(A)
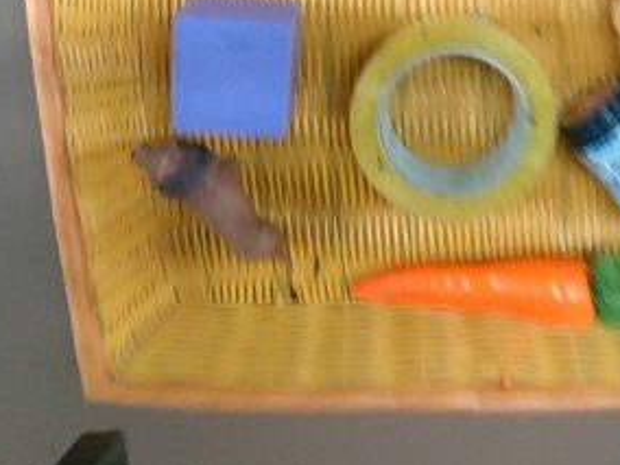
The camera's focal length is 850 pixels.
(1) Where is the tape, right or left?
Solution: right
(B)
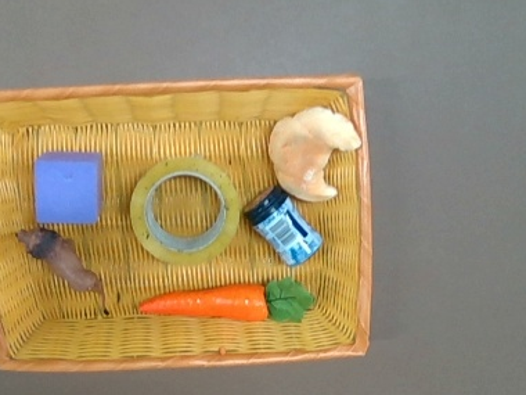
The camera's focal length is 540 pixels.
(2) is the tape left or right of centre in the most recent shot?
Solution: left
